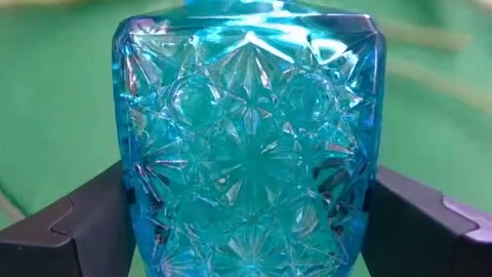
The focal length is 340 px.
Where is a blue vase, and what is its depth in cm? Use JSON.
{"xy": [247, 67], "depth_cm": 7.1}
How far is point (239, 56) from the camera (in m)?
0.071
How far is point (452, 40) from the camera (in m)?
0.186
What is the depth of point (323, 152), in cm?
7.5
